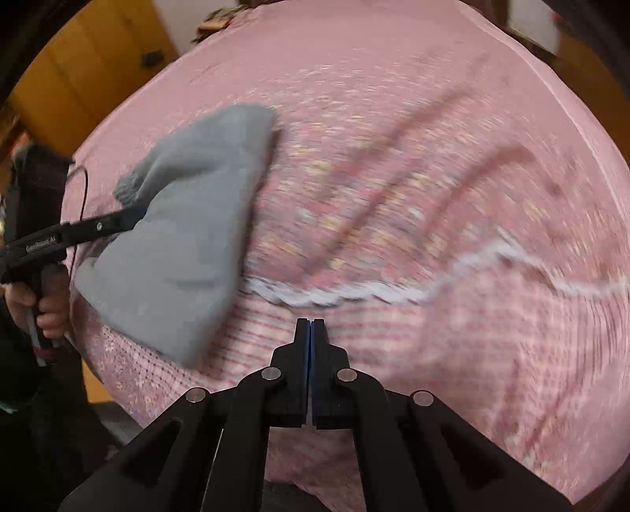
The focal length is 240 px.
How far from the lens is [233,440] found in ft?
0.178

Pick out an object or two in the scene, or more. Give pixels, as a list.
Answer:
- pants (184,236)
